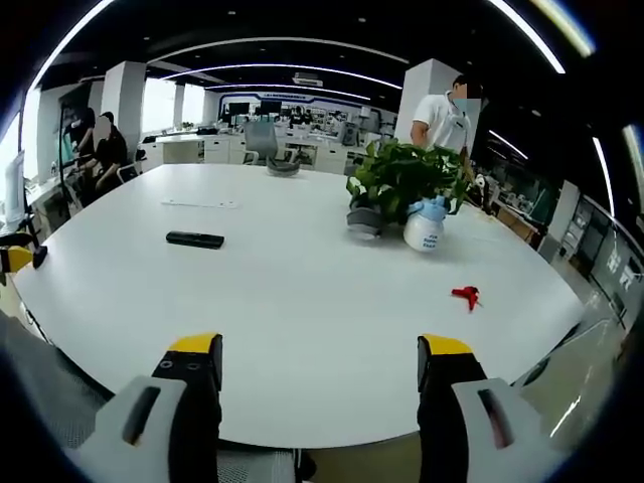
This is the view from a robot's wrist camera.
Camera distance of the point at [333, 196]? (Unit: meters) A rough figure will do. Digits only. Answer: 0.82
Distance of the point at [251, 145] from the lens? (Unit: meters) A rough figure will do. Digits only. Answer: 1.95
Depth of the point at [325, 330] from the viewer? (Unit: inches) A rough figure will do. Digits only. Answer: 12
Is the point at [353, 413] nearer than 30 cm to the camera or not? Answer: Yes.
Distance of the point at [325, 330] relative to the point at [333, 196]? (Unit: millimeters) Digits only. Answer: 603
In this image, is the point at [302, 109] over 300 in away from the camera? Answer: No.
